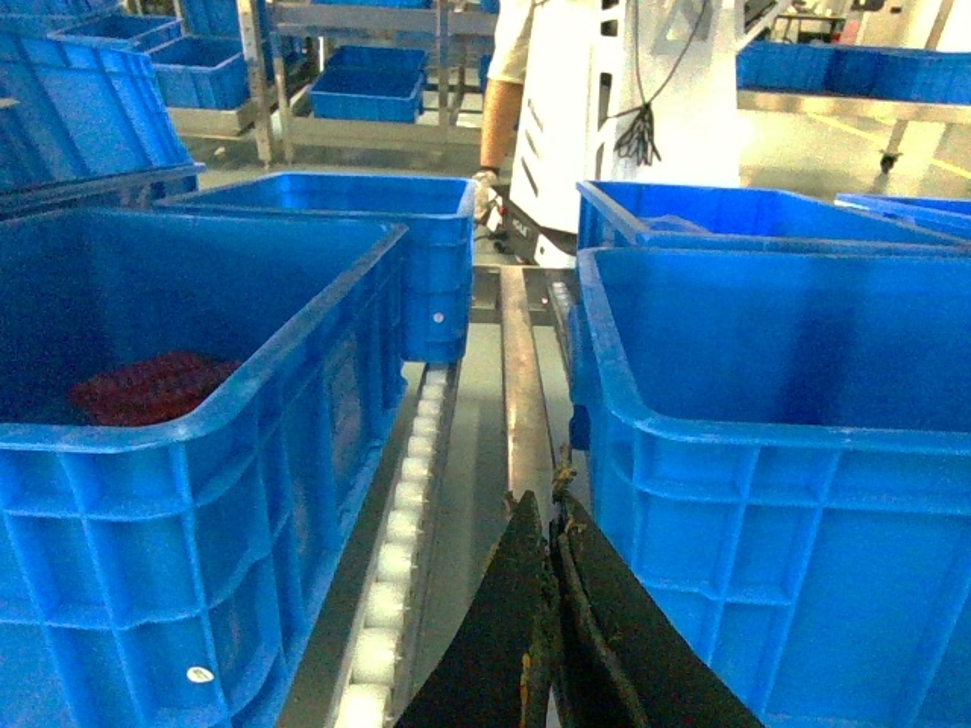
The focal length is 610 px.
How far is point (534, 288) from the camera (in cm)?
106.4
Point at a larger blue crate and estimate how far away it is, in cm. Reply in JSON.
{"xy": [170, 549], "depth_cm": 21.9}
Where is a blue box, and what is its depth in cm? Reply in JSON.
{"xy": [835, 622], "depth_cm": 25.2}
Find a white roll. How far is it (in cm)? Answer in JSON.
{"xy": [375, 651], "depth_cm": 33.4}
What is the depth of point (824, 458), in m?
0.217
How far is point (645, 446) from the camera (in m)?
0.227
